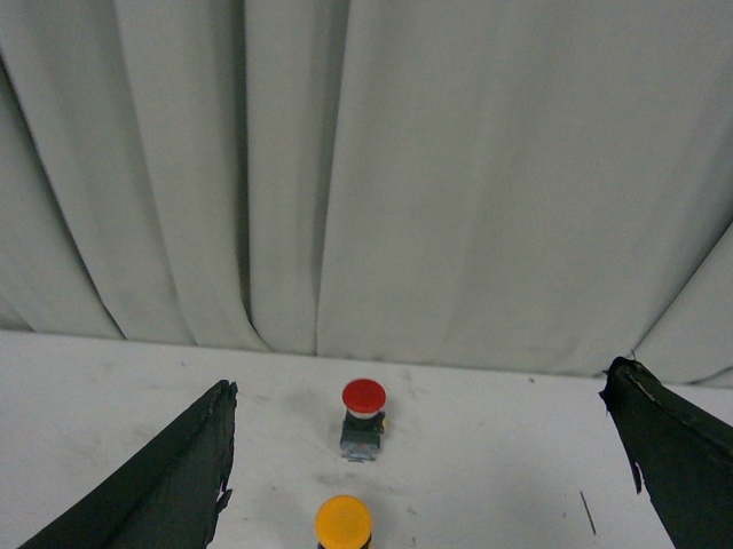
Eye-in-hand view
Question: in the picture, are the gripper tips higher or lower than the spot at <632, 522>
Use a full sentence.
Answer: The gripper tips are higher in the picture.

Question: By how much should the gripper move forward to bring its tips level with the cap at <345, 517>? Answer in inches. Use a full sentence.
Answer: In the pointing direction, the distance still to close between the jaws and the cap at <345, 517> is 4.2 inches.

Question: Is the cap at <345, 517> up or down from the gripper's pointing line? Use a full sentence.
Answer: For pointing at the cap at <345, 517>, the required vertical shift in the gripper's frame is down.

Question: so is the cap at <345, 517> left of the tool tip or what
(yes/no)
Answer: yes

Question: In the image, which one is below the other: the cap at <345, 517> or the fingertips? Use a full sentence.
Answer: In the image, the cap at <345, 517> is below the fingertips.

